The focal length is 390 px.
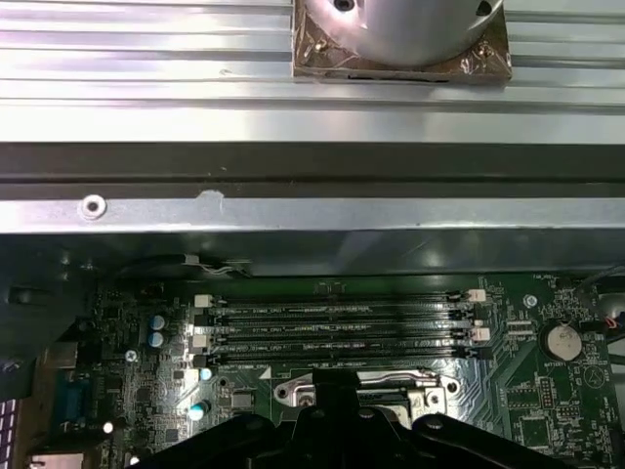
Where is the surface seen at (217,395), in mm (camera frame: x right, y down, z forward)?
(-51, 85, 211)

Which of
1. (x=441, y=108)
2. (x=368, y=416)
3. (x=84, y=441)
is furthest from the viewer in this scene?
(x=441, y=108)

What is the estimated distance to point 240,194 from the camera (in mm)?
78

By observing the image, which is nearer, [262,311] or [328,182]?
[328,182]

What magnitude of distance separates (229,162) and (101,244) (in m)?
0.093

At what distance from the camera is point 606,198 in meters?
0.082

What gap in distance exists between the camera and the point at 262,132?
0.275 metres

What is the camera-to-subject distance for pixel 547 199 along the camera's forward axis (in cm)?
8.1

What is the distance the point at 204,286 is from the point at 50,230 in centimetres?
15.0

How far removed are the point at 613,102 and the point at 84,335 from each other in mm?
398

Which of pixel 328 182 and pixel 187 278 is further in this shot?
pixel 187 278

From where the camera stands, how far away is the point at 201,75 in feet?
0.917

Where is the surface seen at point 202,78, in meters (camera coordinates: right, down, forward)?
(-0.079, -0.117, 0.279)

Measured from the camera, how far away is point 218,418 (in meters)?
0.209

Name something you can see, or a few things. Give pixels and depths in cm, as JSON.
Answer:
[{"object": "coin battery", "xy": [559, 340], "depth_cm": 22.0}]

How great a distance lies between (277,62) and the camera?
28.6 cm

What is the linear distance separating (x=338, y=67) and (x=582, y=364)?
0.247 m

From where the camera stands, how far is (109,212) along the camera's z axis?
77 mm
